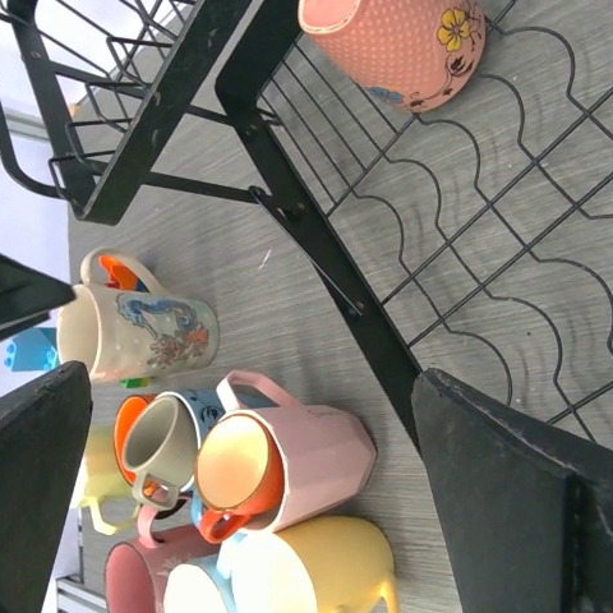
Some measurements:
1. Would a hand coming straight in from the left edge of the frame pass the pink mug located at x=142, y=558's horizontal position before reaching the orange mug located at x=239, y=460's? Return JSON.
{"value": "yes"}
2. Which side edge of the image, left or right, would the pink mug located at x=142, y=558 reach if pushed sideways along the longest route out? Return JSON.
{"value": "right"}
